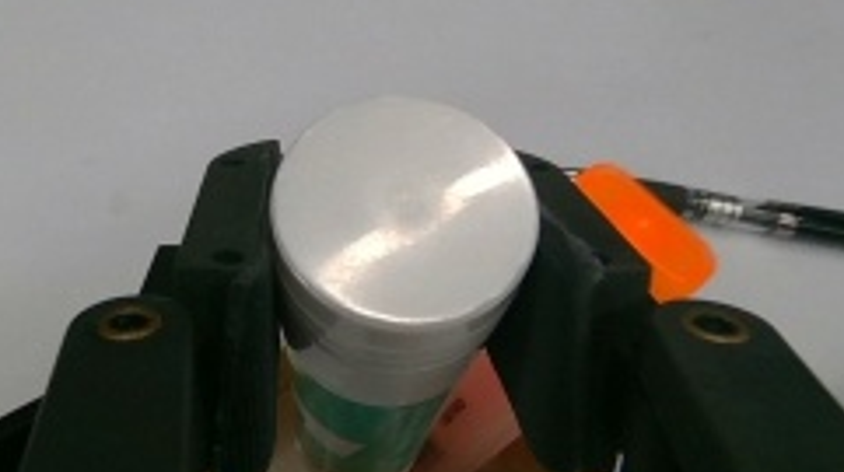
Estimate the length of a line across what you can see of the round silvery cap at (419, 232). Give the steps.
True size ≈ 3.0 cm
Opposite edges: (274, 232), (534, 232)
Size in the image = 534 − 274 = 260 px
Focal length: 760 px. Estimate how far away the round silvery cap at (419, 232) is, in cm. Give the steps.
Distance = focal length × true size ÷ size in the image = 760 × 3.0 ÷ 260 = 8.8 cm
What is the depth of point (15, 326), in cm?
22.1
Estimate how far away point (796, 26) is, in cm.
34.6
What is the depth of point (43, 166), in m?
0.249
